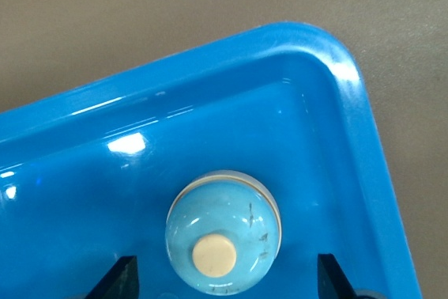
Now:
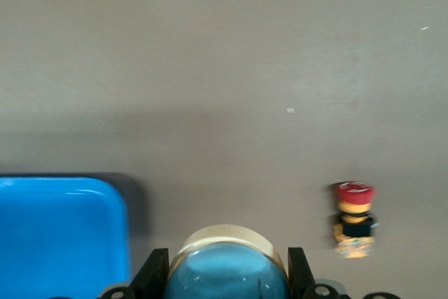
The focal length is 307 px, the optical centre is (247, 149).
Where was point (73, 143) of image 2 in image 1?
[213, 6]
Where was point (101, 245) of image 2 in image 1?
[312, 192]
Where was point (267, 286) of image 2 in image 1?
moved
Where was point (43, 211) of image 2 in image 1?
[190, 156]
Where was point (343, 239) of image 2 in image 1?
out of view
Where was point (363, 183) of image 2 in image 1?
out of view
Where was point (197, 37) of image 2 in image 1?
out of view
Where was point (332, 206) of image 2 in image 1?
out of view
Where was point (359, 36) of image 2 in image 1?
out of view
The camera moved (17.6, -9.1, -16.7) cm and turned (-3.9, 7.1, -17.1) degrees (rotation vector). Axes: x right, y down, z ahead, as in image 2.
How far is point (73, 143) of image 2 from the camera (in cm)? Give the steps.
In image 1: (213, 6)
Lens distortion: small
Without the rotation = (213, 6) rotated by (3.9, -7.1, 17.1) degrees = (222, -32)
Shift in y = -32 − 143 = -175 px
Pixels from centre = -32 − 149 = -181 px
Depth = (focal length × move down − pixels from centre × move ahead) / shift = (307 × (-9.1) − (-181) × (-16.7)) / (-175) = (-2793.7 − 3022.7) / (-175) = -5816.4 / (-175) = 33.2 cm
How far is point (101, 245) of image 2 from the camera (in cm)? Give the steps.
In image 1: (312, 192)
Lens distortion: small
Without the rotation = (312, 192) rotated by (3.9, -7.1, 17.1) degrees = (261, 182)
Shift in x = 261 − 101 = 160 px
Pixels from centre = 261 − 247 = 14 px
Depth = (focal length × move right − pixels from centre × move ahead) / shift = (307 × 17.6 − 14 × (-16.7)) / 160 = (5403.2 − (-233.8)) / 160 = 5637 / 160 = 35.2 cm
